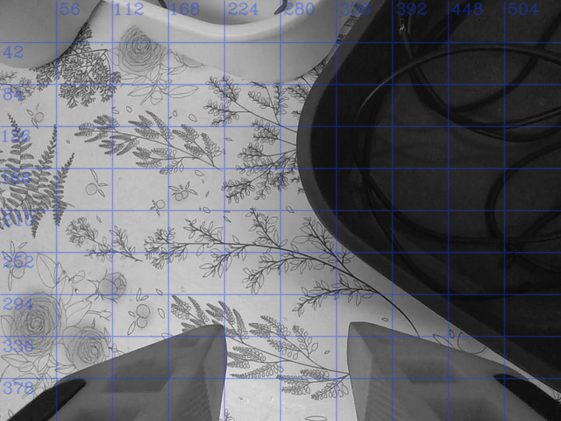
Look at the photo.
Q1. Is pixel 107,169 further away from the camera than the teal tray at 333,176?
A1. yes

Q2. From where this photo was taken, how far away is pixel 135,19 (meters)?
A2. roughly 0.185 m

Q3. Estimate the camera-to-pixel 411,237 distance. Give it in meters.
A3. roughly 0.173 m

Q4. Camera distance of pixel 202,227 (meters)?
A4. roughly 0.202 m

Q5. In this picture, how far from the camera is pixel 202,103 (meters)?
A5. roughly 0.216 m

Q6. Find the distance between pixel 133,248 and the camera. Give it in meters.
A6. roughly 0.208 m

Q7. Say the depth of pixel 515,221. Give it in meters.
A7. roughly 0.166 m

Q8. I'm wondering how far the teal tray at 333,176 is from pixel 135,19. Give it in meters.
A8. roughly 0.138 m

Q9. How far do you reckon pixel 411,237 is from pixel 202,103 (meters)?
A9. roughly 0.149 m

